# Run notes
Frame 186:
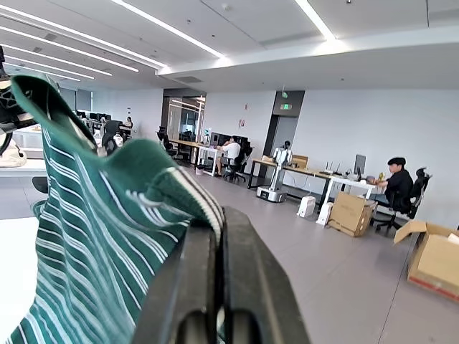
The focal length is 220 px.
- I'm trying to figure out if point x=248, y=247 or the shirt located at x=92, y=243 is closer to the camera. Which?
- Point x=248, y=247.
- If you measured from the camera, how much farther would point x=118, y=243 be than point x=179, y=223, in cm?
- Around 3.1 cm.
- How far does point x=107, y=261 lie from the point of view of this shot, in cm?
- Around 12.4 cm.
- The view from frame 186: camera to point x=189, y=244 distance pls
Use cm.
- Around 6.9 cm.
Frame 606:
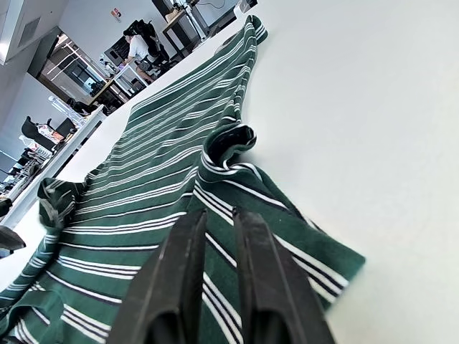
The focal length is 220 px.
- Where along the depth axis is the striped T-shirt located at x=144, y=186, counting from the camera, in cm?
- Around 25.0 cm.
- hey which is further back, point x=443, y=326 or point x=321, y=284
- Point x=321, y=284.
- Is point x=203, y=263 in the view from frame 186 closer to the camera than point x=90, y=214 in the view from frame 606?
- Yes.
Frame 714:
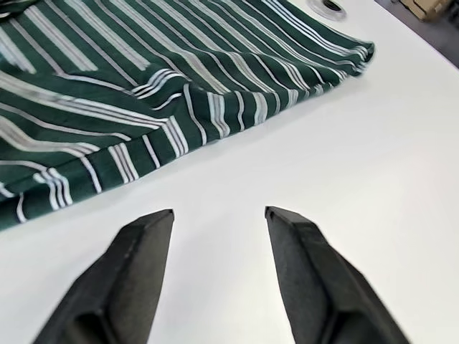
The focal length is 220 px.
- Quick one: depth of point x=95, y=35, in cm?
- Around 19.4 cm.
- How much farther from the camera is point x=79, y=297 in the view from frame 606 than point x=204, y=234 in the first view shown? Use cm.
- 12.8 cm.
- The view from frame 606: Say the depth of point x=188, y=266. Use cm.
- Around 6.3 cm.
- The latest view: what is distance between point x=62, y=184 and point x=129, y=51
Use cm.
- Around 13.5 cm.
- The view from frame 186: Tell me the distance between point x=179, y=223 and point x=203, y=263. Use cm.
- Around 2.2 cm.
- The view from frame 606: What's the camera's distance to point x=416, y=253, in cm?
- Around 7.6 cm.
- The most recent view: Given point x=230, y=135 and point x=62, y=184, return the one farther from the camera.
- Point x=230, y=135.
